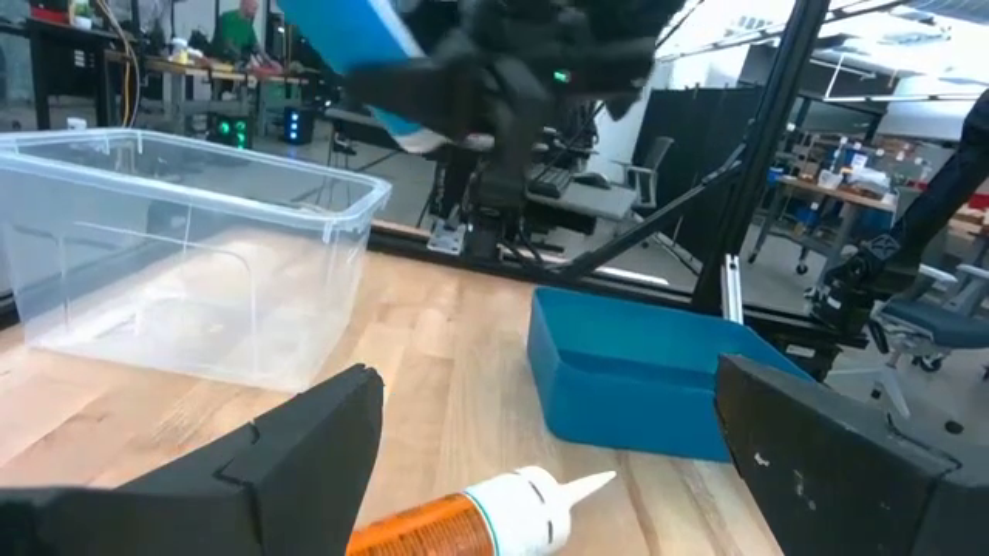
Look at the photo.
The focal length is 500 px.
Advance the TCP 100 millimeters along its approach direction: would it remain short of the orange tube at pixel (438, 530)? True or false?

false

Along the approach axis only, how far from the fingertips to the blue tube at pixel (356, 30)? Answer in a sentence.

The along-axis distance from the fingertips to the blue tube at pixel (356, 30) works out to 197 millimeters.

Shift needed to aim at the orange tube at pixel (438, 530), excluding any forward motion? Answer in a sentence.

You point straight at the orange tube at pixel (438, 530) after moving 39 millimeters left and 138 millimeters down.

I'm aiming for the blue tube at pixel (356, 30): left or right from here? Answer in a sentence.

Relative to the end effector, the blue tube at pixel (356, 30) falls on the left.

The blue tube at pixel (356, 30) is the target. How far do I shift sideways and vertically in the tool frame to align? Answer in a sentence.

Aligning the claw with the blue tube at pixel (356, 30) in gripper coordinates takes 86 millimeters left and 92 millimeters up.

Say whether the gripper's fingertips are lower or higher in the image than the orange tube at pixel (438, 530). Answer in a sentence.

The gripper's fingertips are higher in the image.

